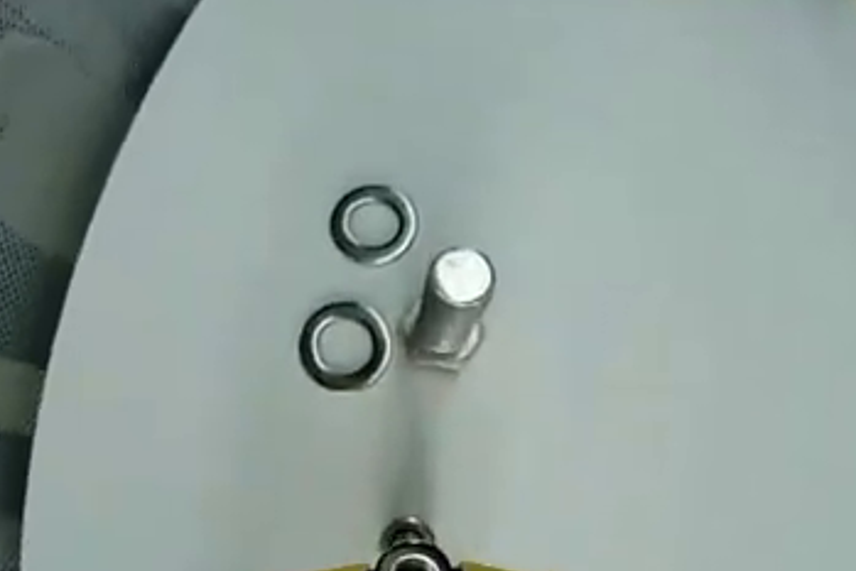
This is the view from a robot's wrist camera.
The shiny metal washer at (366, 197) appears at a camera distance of 21.8 cm.
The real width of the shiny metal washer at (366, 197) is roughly 3.7 cm.
